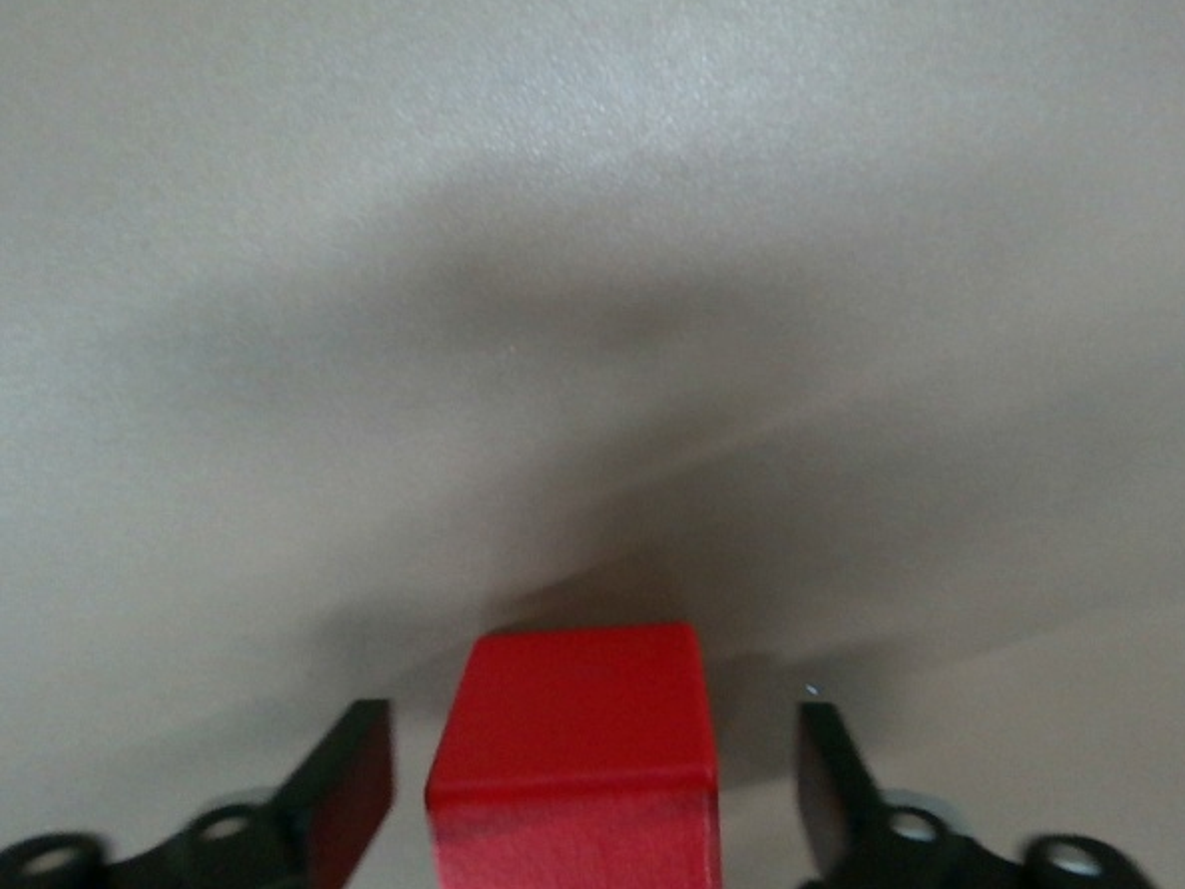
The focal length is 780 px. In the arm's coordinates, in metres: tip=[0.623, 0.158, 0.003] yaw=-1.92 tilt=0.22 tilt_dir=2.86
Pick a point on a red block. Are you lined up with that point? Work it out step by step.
Red block: pixel (577, 746)
Going straight down, the gripper lands at: (596, 727)
Error right in the image ≈ -0.002 m
Error up in the image ≈ 0.014 m (measured in the arm's xy plane; from this camera angle, the point appears below the landing spot)
Image right, in the arm's axes = (cos(yaw), sin(yaw)) = (cos(-1.92), sin(-1.92)) = (-0.342, -0.940)
Image up, in the arm's axes = (-sin(yaw), cos(yaw)) = (0.940, -0.342)
Move = error right × image right + error up × image up = -0.002 × (-0.342, -0.940) + 0.014 × (0.940, -0.342) = (0.014, -0.003) m
New position = tip + move = (0.623, 0.158) + (0.014, -0.003) = (0.637, 0.155) m
Length of the move = √(0.014² + (-0.003)²) = 0.014 m
Lined up (within 0.02 m)? 0.014 < 0.02, so yes
